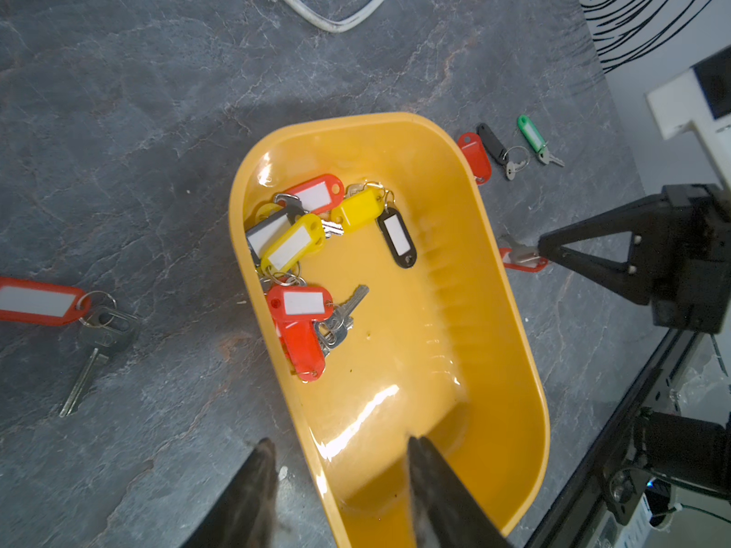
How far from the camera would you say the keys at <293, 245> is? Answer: About 19.2 cm.
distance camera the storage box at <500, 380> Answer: About 23.9 cm.
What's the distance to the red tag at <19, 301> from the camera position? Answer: About 13.2 cm.
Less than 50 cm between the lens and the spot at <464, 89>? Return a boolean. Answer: True
